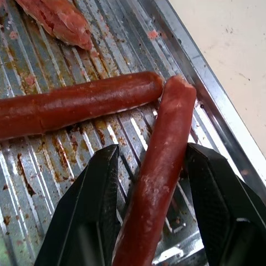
The distance between the camera and the point at <223, 26> comes out to 0.16 m.
The sausage at pixel <157, 167> appears at a camera distance of 0.10 m.
The actual distance between the sausage at pixel <157, 167> and the point at <41, 35> is close to 0.11 m.
The z-distance from the camera to the point at <50, 37> is 0.14 m.
